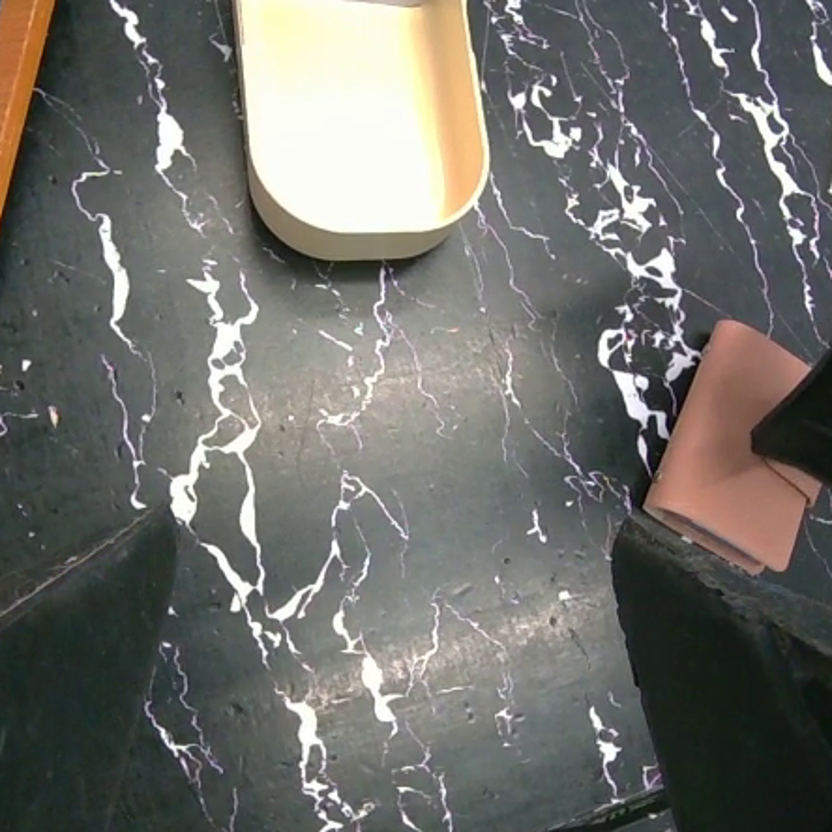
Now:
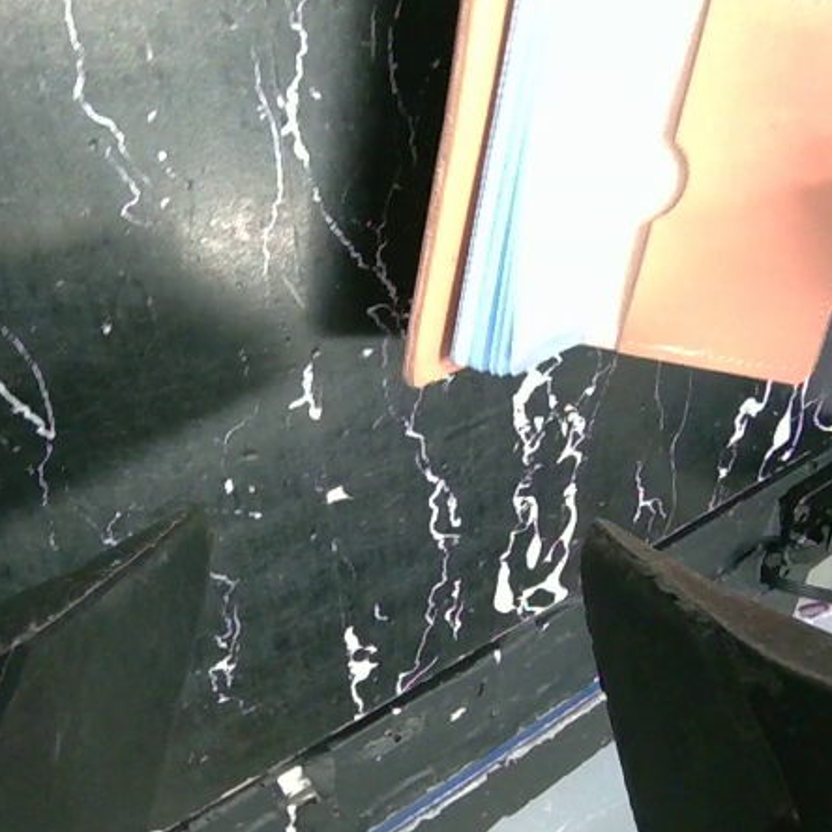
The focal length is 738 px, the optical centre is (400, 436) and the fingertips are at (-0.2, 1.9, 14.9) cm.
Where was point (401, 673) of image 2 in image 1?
[645, 766]
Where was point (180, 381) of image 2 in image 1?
[466, 513]
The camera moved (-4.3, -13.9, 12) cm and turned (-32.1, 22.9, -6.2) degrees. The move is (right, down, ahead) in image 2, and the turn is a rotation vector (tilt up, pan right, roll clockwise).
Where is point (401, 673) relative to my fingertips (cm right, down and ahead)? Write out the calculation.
Same point in image 1: (645, 766)
Lens distortion: small
Corrected for the turn = (645, 766) rotated by (32.1, -22.9, 6.2) degrees = (317, 330)
Shift in y = 330 - 673 = -343 px
Pixels from centre = 330 - 436 = -106 px
Depth = (focal length * move down - pixels from centre * move ahead) / shift = (738 * (-13.9) - (-106) * 12) / (-343) = (-10258.2 - (-1272)) / (-343) = -8986.2 / (-343) = 26.2 cm
Right of the camera = (x - centre x) * depth / focal length = (401 - 400) * 26.2 / 738 = 0.0 cm
Down from the camera = (y - centre y) * depth / focal length = (673 - 436) * 26.2 / 738 = 8.4 cm
From the fingertips = (right, down, depth) - fingertips = (0.0, 8.4, 26.2) - (-0.2, 1.9, 14.9) = (0.2, 6.5, 11.3) cm
Between the fingers? no
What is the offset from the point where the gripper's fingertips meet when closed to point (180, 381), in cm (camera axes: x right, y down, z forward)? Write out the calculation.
Same point in image 1: (466, 513)
Lens distortion: small
Corrected for the turn = (466, 513) rotated by (32.1, -22.9, 6.2) degrees = (161, 50)
Shift in y = 50 - 381 = -331 px
Pixels from centre = 50 - 436 = -386 px
Depth = (focal length * move down - pixels from centre * move ahead) / shift = (738 * (-13.9) - (-386) * 12) / (-331) = (-10258.2 - (-4632)) / (-331) = -5626.2 / (-331) = 17.0 cm
Right of the camera = (x - centre x) * depth / focal length = (180 - 400) * 17.0 / 738 = -5.1 cm
Down from the camera = (y - centre y) * depth / focal length = (381 - 436) * 17.0 / 738 = -1.3 cm
From the fingertips = (right, down, depth) - fingertips = (-5.1, -1.3, 17.0) - (-0.2, 1.9, 14.9) = (-4.9, -3.2, 2.1) cm
Between the fingers? no
